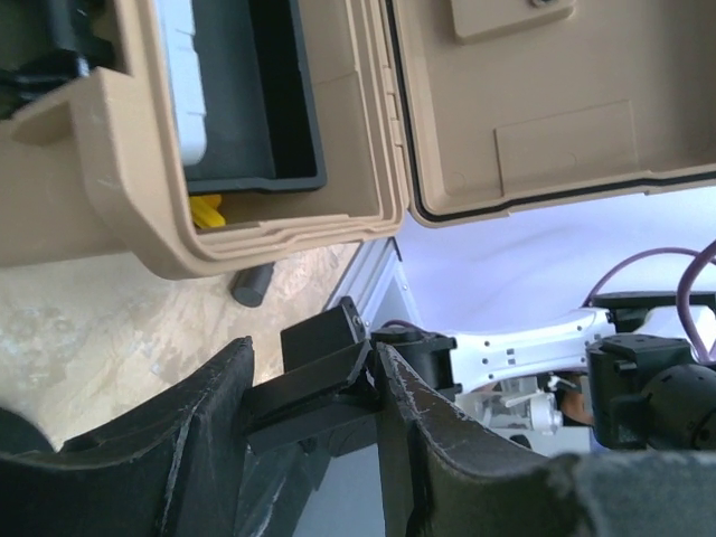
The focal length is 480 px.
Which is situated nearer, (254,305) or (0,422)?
(0,422)

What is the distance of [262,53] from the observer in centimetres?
37.0

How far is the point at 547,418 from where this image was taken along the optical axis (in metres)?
0.84

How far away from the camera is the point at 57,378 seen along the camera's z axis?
0.29 m

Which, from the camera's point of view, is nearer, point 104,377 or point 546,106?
point 104,377

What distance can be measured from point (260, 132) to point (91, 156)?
0.774 feet

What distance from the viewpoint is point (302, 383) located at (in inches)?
5.26

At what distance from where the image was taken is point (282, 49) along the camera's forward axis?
1.178 ft

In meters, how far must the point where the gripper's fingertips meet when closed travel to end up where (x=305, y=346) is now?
0.03

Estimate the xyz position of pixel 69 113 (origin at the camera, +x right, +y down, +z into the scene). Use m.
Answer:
(-0.101, -0.054, 0.164)

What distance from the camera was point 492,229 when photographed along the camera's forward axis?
2.407 ft

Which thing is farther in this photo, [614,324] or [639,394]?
[614,324]

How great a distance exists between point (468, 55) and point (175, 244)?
30.3cm

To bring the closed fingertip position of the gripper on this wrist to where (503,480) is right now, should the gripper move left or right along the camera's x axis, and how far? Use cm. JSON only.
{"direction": "right", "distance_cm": 2.6}

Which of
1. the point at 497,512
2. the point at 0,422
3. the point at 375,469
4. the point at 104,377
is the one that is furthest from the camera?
the point at 375,469

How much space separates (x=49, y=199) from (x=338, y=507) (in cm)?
47.8

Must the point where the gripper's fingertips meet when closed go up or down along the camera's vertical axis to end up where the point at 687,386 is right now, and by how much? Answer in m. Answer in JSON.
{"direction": "down", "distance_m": 0.039}

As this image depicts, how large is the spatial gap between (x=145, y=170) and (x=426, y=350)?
369 millimetres

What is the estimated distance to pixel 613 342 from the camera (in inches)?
12.95

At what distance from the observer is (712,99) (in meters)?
0.32

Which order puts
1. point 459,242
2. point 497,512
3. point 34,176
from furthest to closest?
point 459,242 → point 34,176 → point 497,512

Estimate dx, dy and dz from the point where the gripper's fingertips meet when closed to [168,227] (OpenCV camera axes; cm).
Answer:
(-5.1, -3.9, 1.4)

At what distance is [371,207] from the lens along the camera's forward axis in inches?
14.22

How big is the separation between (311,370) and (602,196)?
0.914ft

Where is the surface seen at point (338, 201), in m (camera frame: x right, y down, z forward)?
(-0.015, -0.051, 0.369)

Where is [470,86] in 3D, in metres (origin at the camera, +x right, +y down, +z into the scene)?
(0.088, -0.143, 0.380)

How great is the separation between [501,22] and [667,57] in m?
0.11
